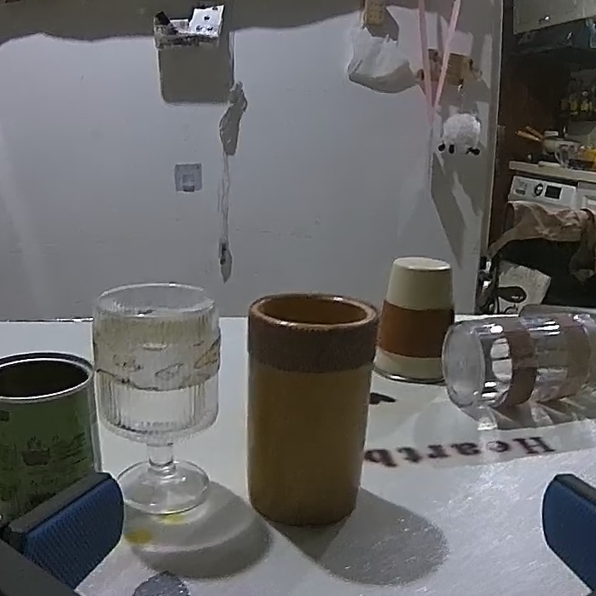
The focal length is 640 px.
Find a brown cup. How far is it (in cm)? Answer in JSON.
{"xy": [313, 345], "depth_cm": 32.5}
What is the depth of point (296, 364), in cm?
32.9
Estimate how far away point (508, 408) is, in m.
0.531
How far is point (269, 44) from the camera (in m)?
1.216
